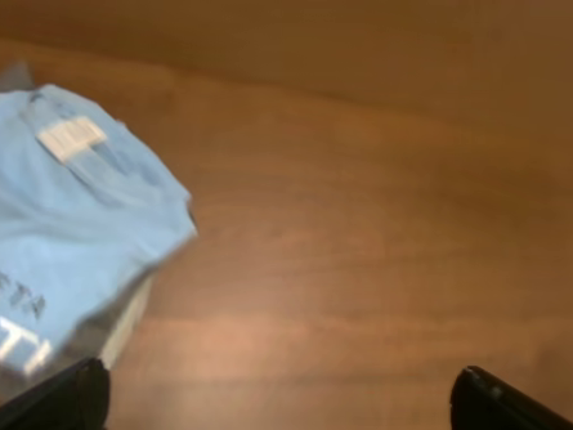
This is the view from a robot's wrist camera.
For a 0.46 inches opening, is the white label @ (68, 137) narrow enough? Return JSON.
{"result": false}
